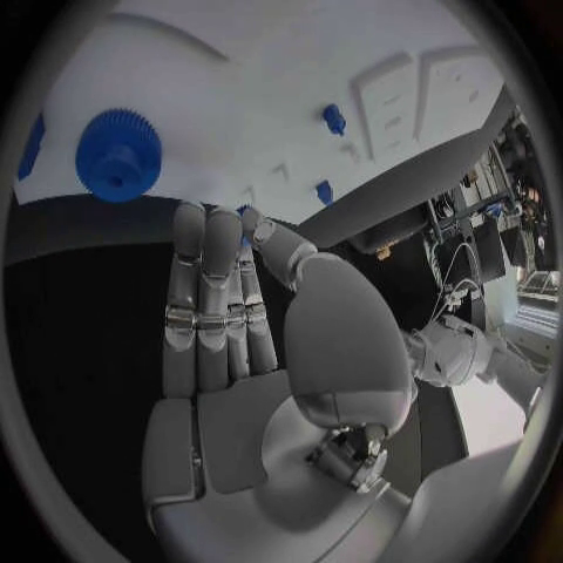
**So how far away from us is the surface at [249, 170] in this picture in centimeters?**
13.4 centimetres.

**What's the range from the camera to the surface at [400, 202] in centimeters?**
35.7 centimetres.

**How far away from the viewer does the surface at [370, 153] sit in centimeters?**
14.5 centimetres.

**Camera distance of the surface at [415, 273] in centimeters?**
206.0 centimetres.

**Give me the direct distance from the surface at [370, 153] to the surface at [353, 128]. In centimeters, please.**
5.3 centimetres.

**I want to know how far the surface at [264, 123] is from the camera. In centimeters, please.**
9.4 centimetres.

